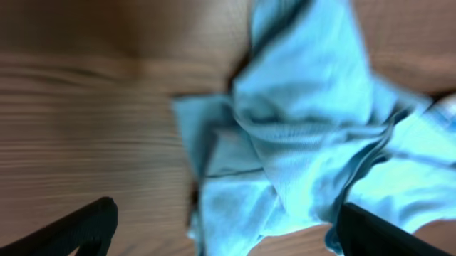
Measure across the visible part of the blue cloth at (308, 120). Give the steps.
Real size ≈ 18.3 cm
Edges: (182, 136), (428, 106)
Size in pixels = √((428 − 182)² + (136 − 106)²) = 248 px
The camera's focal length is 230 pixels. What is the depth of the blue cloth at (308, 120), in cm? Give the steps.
Depth = focal length × real size ÷ size in pixels = 230 × 18.3 ÷ 248 = 17.0 cm
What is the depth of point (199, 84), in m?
0.137
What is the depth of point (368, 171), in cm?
18.4
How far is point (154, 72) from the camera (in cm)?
12.9
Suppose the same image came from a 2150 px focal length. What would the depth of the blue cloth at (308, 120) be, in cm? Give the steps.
Depth = focal length × real size ÷ size in pixels = 2150 × 18.3 ÷ 248 = 158.6 cm
